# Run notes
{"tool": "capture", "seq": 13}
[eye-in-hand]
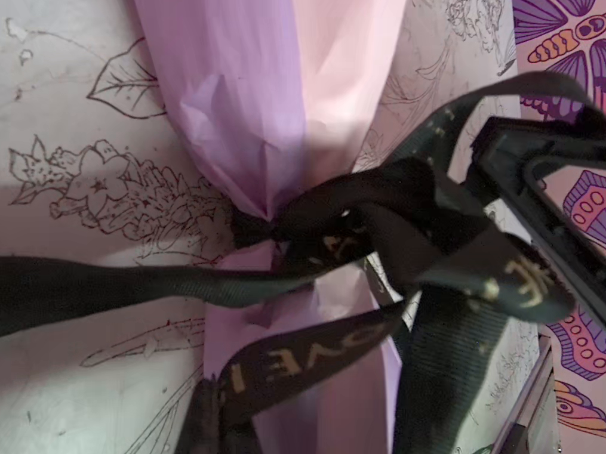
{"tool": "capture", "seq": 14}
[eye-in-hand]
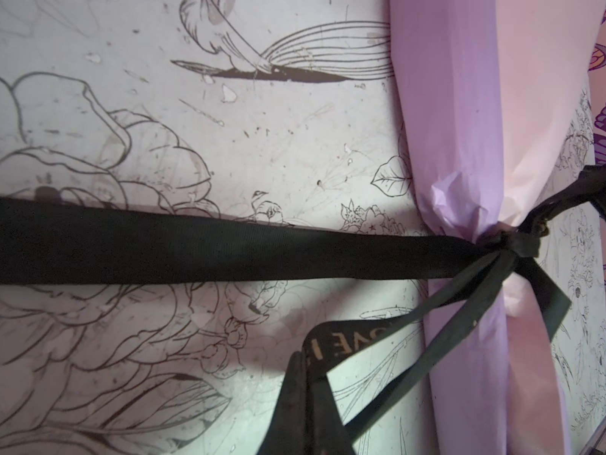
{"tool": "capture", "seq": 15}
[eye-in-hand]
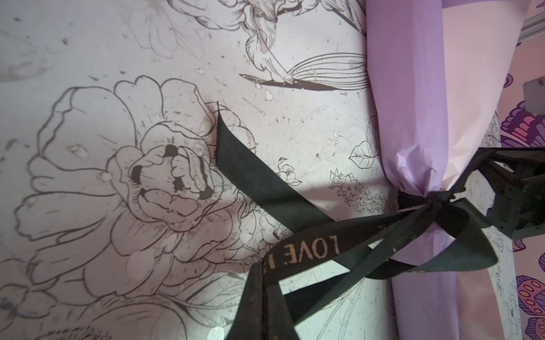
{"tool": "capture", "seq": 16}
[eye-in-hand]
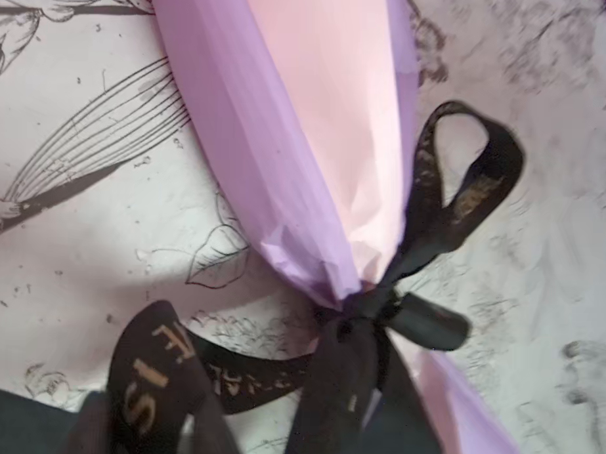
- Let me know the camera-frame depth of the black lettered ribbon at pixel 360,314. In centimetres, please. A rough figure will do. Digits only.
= 21
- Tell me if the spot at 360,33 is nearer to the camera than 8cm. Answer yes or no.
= No
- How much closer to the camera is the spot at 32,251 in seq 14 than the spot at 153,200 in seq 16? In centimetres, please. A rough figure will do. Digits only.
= 12
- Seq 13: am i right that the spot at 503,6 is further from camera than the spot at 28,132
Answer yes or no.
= Yes
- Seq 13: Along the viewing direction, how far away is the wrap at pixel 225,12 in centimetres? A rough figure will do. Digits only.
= 10
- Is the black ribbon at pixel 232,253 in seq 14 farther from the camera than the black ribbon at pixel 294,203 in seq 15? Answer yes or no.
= No
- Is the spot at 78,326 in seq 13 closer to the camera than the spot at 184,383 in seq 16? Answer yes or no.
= No
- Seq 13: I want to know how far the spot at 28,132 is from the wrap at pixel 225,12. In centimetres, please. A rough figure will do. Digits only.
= 6
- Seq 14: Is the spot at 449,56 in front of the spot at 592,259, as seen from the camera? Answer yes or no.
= Yes
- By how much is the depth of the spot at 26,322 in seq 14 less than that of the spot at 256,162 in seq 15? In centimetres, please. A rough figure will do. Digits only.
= 5
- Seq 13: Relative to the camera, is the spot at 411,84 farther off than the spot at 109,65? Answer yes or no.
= Yes
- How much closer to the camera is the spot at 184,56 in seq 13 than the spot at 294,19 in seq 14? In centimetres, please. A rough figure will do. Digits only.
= 3
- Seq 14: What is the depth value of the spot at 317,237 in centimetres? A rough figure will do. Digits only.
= 13
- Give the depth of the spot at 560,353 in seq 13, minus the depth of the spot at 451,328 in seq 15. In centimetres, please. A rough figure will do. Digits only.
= 55
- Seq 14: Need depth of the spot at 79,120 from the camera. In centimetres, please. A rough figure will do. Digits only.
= 9
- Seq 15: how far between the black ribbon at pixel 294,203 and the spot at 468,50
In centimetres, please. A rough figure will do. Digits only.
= 17
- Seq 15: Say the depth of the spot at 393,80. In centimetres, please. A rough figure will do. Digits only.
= 16
